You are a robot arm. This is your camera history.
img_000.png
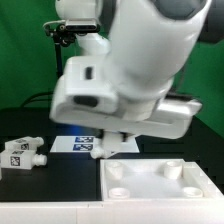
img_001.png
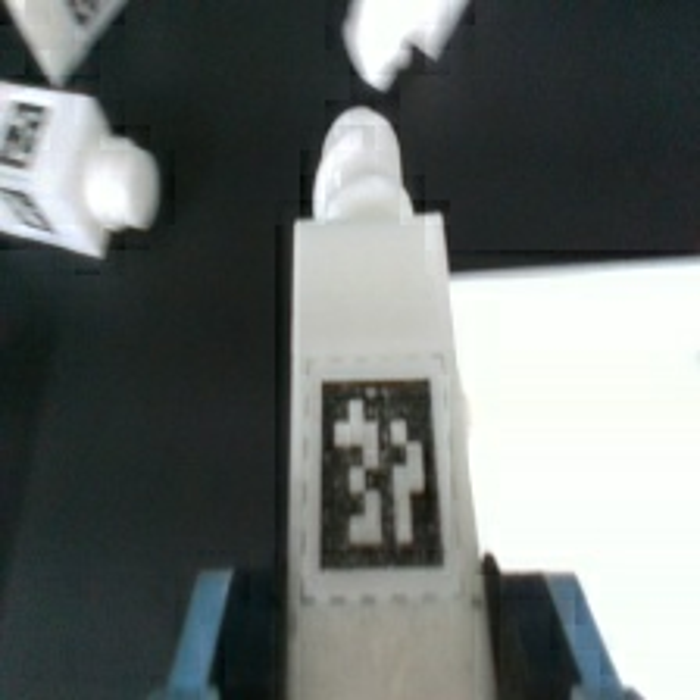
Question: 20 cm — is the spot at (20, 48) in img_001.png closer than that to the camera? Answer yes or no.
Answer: No.

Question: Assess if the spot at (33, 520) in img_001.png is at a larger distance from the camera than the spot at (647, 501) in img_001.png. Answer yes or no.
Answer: Yes.

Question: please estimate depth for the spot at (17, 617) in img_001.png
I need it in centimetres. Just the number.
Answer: 19.3

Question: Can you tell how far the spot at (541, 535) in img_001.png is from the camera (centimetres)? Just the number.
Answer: 17.1

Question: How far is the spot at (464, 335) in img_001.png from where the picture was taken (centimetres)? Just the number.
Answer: 19.8

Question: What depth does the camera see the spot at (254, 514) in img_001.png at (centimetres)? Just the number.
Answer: 18.9

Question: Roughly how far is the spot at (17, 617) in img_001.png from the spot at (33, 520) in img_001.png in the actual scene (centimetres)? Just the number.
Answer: 2.2

